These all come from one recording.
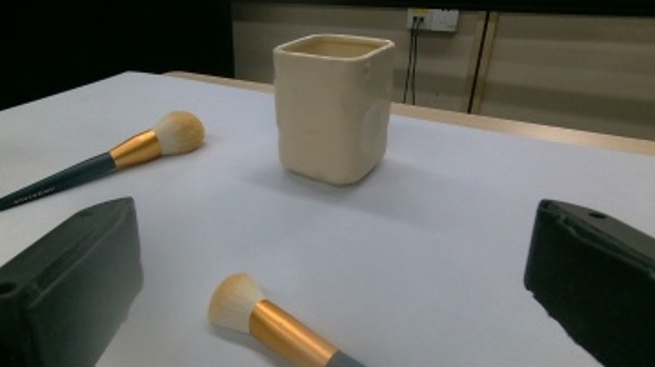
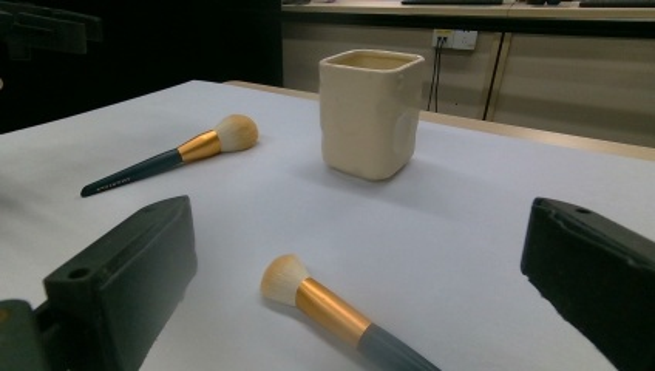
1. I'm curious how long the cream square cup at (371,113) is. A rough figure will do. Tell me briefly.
Around 14 cm, longest side.
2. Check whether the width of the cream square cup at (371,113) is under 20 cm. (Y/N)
Y
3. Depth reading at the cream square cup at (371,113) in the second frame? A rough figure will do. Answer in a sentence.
I'd say 29 cm.
